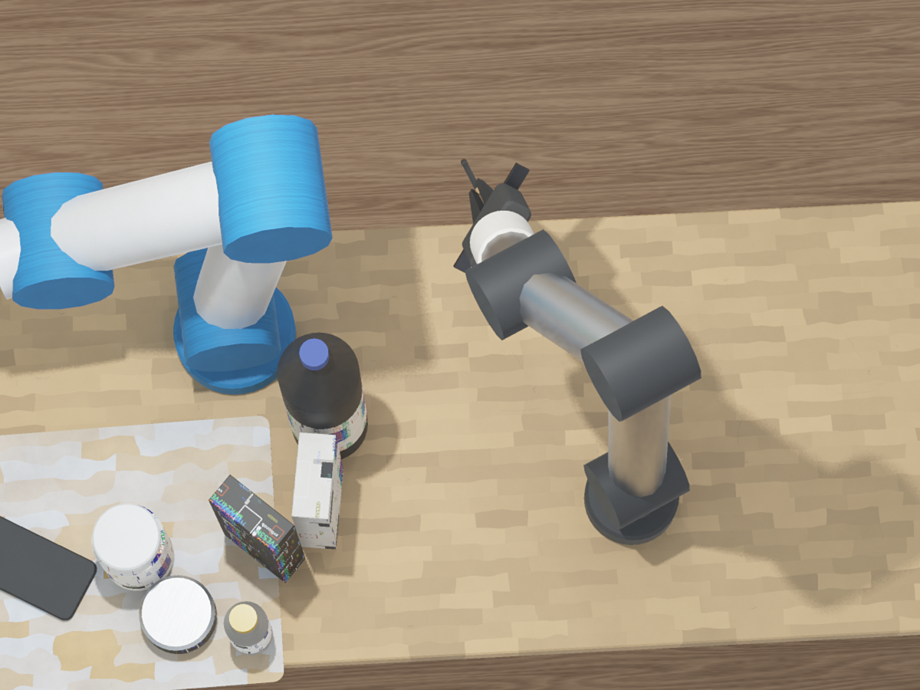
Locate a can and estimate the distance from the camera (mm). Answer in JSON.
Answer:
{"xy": [178, 614], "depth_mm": 2895}

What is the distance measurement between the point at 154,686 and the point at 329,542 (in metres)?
0.25

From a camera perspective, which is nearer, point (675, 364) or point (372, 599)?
point (675, 364)

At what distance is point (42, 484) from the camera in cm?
297.1

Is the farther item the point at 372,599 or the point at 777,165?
the point at 777,165

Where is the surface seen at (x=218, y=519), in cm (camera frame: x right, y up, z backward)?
(-26.6, -19.2, -285.9)

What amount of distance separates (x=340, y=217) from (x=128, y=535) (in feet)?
3.82

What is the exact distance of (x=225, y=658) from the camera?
9.570 ft

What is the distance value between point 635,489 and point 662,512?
142mm

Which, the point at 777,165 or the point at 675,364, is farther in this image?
the point at 777,165

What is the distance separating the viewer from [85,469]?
297.6 cm

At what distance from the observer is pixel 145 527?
2.84 meters

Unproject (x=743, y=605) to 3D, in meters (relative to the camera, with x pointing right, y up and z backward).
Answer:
(0.320, -0.294, -2.932)

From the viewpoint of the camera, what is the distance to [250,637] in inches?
111.65

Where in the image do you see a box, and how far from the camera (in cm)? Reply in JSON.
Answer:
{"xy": [257, 528], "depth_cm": 276.4}

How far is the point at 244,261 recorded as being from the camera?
2.57m

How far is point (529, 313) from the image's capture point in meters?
2.58

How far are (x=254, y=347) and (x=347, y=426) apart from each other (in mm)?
135

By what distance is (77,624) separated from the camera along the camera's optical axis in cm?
292.8
